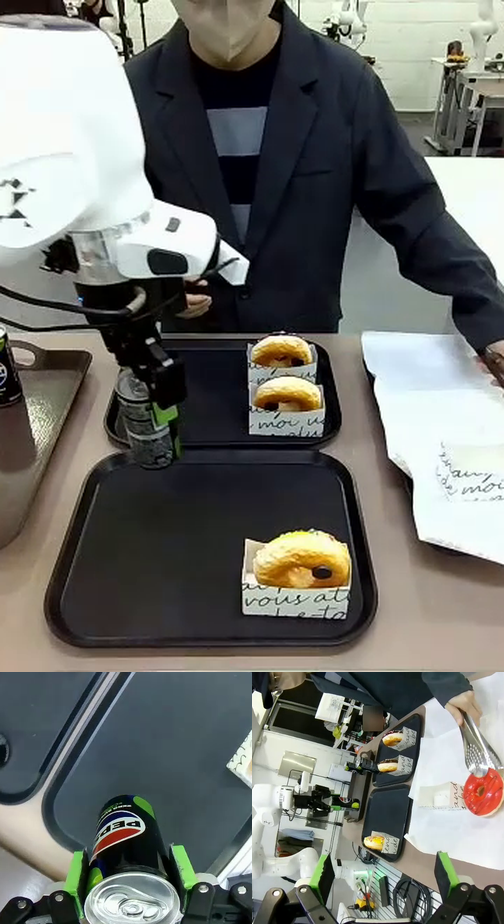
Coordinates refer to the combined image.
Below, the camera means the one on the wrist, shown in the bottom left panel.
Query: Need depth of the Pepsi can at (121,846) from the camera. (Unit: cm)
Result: 13.4 cm, roughly.
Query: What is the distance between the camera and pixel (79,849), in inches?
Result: The camera is 13.3 in from pixel (79,849).
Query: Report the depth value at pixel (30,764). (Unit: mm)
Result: Estimated at 308 mm.
